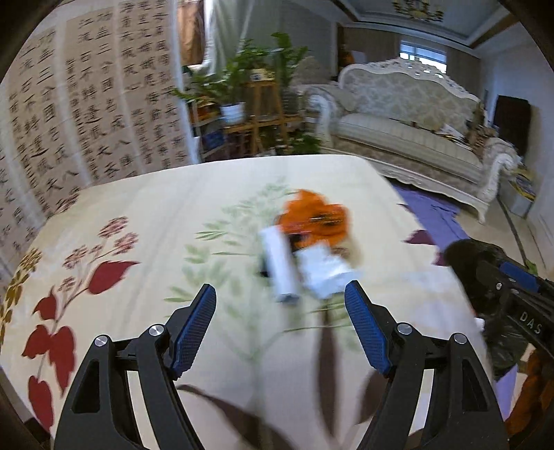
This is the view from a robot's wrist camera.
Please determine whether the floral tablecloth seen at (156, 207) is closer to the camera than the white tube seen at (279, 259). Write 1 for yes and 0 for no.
0
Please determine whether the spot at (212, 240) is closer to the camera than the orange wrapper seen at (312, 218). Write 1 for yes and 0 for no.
0
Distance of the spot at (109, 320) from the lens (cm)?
15.0 cm
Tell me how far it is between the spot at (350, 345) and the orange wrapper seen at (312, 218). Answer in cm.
11.7 cm
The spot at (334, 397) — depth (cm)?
11.1 cm
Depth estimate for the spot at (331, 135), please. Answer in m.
1.576 m
